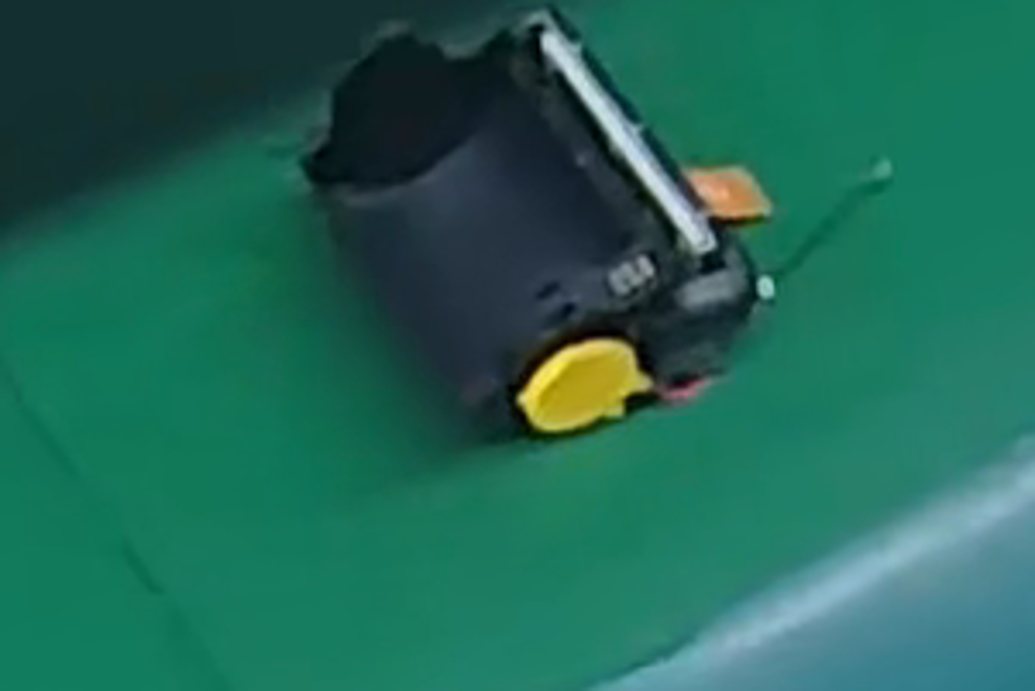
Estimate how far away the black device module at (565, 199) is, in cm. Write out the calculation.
Edges: (344, 72), (706, 381)
Physical size ≈ 8.2 cm
Size in the image = √((706 − 344)² + (381 − 72)²) = 476 px
Focal length ≈ 2500 px
Depth = focal length × physical size / size in the image = 2500 × 8.2 / 476 = 43.1 cm
